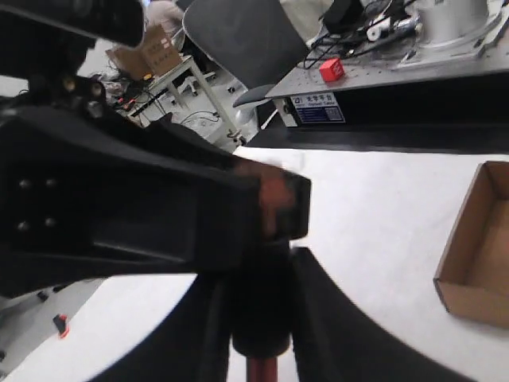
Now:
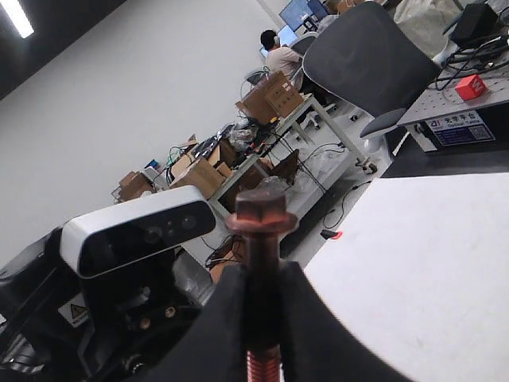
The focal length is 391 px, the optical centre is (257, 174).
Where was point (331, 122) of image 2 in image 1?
[208, 90]
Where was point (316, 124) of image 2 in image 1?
[194, 90]
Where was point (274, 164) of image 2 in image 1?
[144, 125]
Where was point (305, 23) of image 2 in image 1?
out of view
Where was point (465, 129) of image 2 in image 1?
[322, 109]
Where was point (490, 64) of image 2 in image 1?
[351, 51]
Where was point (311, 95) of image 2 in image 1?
[190, 57]
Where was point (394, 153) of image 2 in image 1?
[262, 128]
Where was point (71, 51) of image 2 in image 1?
out of view
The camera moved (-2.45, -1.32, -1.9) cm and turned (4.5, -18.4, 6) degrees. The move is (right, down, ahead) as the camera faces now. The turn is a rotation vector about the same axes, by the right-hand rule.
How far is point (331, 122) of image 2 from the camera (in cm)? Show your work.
Same point in image 1: (208, 90)
Lens distortion: small
Corrected for the turn = (208, 90) rotated by (-4.5, 18.4, -6) degrees = (328, 120)
Parallax in x = 328 - 331 = -3 px, too small to triangulate
Estimated depth ≈ 247.3 cm
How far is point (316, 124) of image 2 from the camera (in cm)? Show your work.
Same point in image 1: (194, 90)
Lens distortion: small
Corrected for the turn = (194, 90) rotated by (-4.5, 18.4, -6) degrees = (314, 122)
Parallax in x = 314 - 316 = -2 px, too small to triangulate
Estimated depth ≈ 358.5 cm
